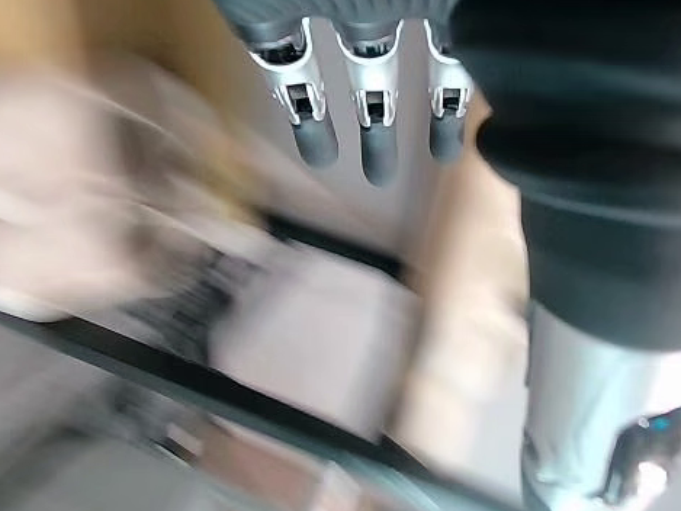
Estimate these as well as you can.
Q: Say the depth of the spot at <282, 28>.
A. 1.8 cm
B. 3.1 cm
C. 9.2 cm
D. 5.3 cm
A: C.
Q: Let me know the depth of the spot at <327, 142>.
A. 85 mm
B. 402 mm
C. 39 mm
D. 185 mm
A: D.
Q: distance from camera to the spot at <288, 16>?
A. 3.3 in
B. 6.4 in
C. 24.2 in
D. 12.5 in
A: A.
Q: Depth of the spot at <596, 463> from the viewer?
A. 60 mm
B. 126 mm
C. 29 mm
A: A.
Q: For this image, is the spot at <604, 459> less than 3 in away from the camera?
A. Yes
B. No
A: A.
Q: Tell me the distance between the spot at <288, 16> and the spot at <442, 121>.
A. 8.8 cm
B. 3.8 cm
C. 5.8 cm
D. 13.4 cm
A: A.
